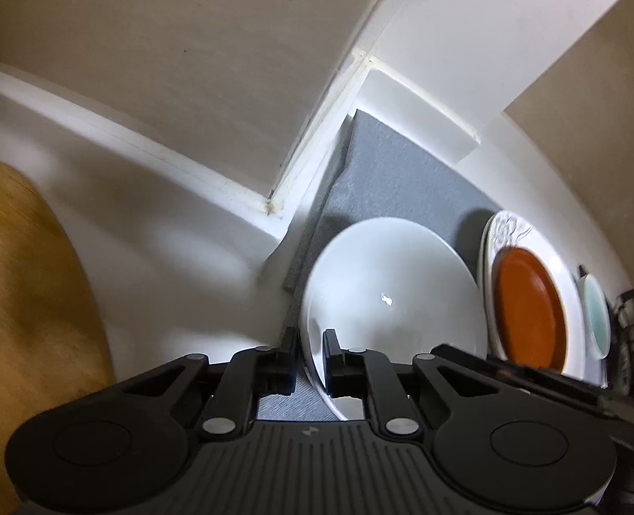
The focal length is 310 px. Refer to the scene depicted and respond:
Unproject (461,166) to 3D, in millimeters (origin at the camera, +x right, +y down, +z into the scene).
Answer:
(159, -100, 308)

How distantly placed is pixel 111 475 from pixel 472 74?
0.333 m

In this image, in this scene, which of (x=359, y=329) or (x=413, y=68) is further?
(x=413, y=68)

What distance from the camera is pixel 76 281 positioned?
12.6 cm

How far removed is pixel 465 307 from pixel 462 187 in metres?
0.152

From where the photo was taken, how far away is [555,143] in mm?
352

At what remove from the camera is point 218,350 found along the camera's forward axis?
0.478ft

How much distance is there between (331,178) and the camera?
0.678ft

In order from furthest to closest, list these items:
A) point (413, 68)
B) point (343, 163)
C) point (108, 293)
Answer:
point (413, 68) > point (343, 163) > point (108, 293)

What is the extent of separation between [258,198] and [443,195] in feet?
0.607

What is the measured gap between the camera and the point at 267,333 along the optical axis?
0.517ft

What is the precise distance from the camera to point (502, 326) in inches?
8.16

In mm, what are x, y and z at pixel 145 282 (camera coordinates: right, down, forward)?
(-87, 13, 142)

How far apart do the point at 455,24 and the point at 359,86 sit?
114 millimetres

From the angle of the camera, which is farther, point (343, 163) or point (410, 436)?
point (343, 163)

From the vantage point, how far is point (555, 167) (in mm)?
378

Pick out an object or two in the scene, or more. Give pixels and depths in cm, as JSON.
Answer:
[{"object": "white bowl", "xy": [391, 304], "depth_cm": 17.7}]

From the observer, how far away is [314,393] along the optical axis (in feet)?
0.489
